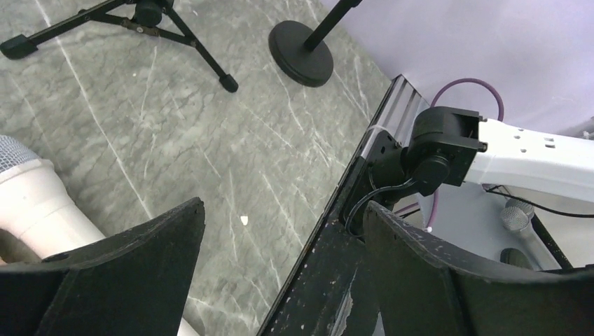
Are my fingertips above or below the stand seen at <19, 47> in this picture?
below
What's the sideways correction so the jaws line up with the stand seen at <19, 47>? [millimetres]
220 to the left
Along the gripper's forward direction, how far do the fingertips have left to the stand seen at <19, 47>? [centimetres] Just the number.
14.7
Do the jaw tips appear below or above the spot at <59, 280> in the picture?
above
